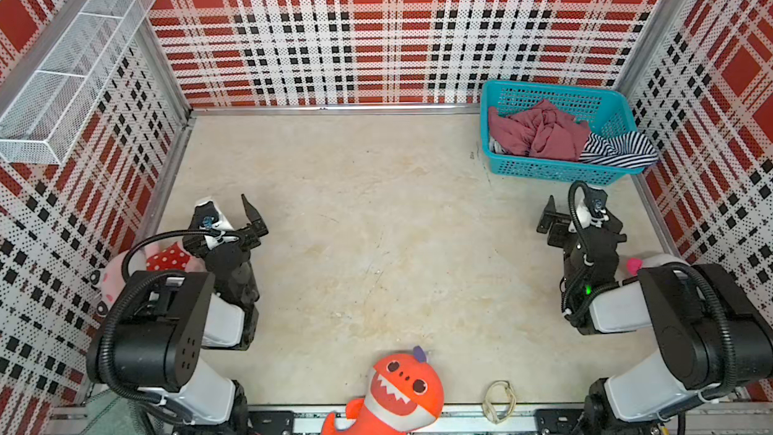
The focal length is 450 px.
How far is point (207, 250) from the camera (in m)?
0.797
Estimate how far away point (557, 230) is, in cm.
84.3
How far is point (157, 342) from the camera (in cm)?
45.8
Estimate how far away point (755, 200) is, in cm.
80.8
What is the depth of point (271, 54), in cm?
114.8
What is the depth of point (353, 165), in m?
1.126
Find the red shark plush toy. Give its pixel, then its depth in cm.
(408, 381), 72.2 cm
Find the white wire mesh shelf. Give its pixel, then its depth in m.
(42, 126), 0.698 m
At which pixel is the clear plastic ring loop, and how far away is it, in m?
(501, 382), 0.797 m
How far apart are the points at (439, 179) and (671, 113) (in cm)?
54.9
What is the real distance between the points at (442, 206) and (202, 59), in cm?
70.6
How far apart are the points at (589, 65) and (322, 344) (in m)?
0.938
